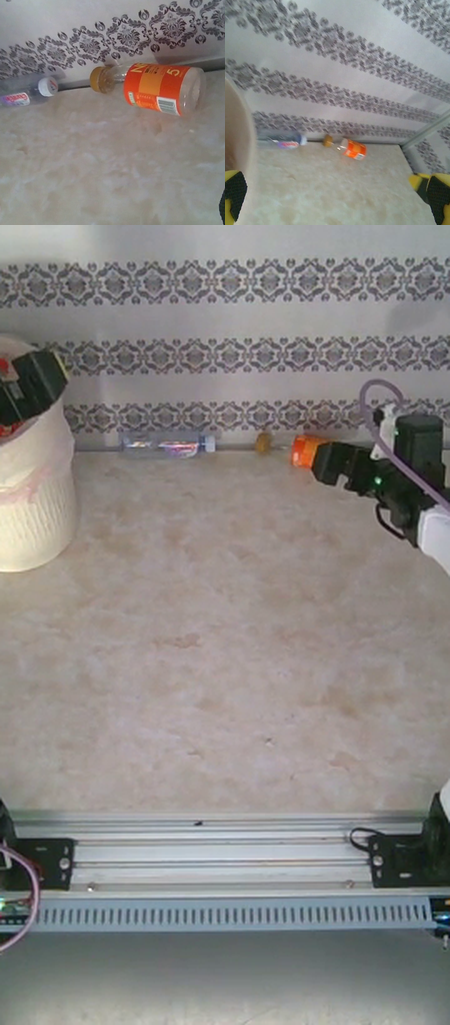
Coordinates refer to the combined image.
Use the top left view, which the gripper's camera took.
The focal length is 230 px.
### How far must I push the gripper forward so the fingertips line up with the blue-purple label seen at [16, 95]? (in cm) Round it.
29

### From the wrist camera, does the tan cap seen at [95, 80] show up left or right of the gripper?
left

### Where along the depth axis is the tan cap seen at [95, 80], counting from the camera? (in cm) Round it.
34

